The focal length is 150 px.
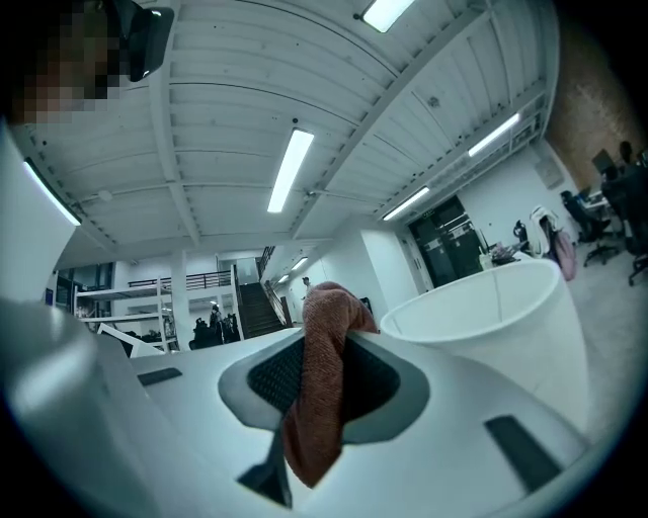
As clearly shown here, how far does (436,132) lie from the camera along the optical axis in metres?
1.658

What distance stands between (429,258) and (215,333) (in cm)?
544.2

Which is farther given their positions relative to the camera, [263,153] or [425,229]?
[425,229]

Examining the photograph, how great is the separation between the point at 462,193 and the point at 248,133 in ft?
16.237

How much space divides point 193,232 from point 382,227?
4.209 m

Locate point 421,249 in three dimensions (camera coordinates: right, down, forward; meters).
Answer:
(3.060, -0.164, 4.386)

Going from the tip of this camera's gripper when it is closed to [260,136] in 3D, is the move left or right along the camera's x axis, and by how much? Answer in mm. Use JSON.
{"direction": "left", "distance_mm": 696}

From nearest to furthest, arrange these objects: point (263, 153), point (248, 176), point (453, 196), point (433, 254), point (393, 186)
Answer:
point (263, 153) < point (248, 176) < point (393, 186) < point (453, 196) < point (433, 254)

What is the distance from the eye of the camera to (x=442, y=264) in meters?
3.849

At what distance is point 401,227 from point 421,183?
6.176 feet

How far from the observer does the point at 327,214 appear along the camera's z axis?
3.308 metres

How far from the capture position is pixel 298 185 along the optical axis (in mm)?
2264

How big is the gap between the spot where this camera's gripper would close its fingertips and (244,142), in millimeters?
1990

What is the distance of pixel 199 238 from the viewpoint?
8.326ft

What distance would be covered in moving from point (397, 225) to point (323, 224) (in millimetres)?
2358

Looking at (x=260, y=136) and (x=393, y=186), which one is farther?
(x=393, y=186)

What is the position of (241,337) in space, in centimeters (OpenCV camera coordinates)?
(-237.7, 235.3, 369.5)

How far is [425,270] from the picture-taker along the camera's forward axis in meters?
4.261

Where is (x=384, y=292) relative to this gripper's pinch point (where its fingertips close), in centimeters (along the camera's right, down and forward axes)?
(123.5, 75.0, 291.4)

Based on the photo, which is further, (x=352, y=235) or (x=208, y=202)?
(x=352, y=235)

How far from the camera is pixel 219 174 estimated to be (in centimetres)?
159.0

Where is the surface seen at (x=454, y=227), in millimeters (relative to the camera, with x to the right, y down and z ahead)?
(3604, -769, 3500)

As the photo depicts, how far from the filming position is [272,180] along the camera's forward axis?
79.26 inches

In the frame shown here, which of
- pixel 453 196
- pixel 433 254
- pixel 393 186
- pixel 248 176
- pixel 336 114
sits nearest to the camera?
pixel 336 114

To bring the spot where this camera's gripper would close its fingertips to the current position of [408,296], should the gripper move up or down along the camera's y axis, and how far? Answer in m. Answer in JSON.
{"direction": "down", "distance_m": 0.971}

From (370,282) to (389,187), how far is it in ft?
6.856

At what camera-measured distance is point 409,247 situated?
14.074 ft
